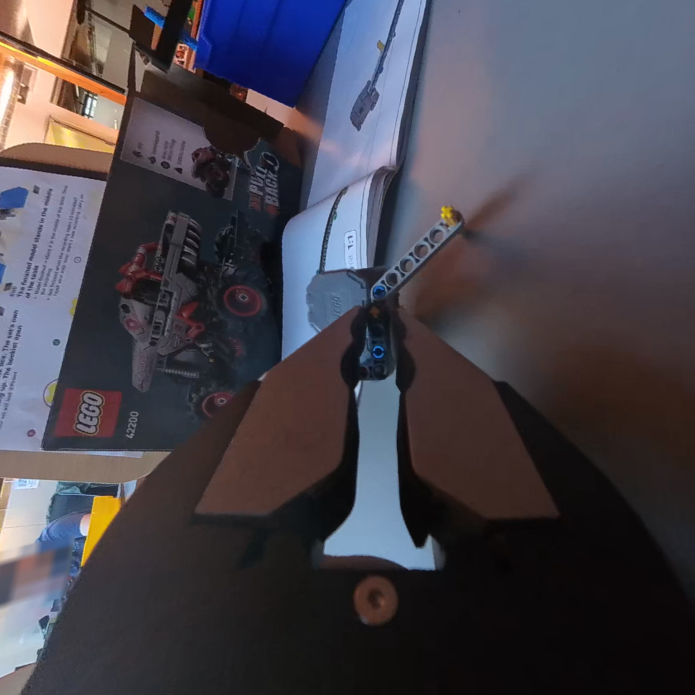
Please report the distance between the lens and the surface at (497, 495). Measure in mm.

65

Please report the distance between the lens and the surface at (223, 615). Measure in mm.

50

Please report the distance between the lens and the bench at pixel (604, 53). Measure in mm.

115

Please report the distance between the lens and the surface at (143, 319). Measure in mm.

270

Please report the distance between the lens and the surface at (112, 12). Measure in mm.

4973

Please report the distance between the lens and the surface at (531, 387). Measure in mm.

119

